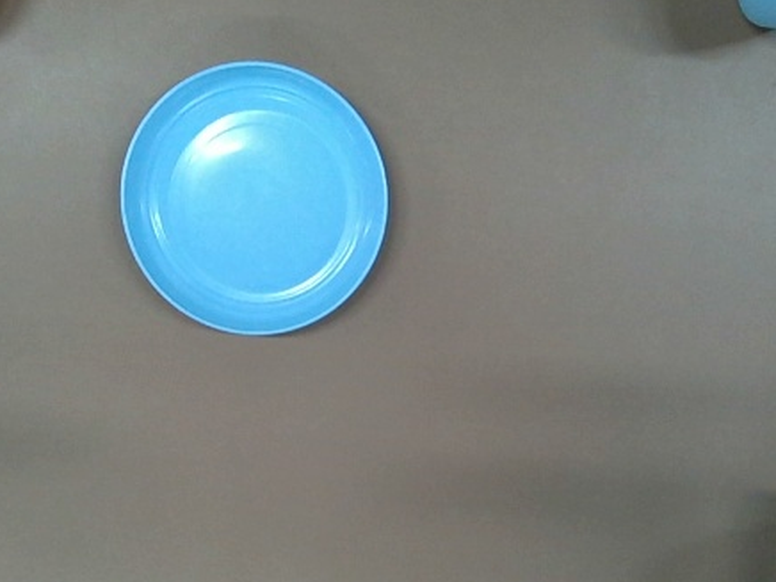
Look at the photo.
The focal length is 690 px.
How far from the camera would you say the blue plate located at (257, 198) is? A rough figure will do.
The camera is 53 centimeters from the blue plate located at (257, 198).
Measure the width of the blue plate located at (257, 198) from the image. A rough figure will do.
Roughly 20 centimeters.
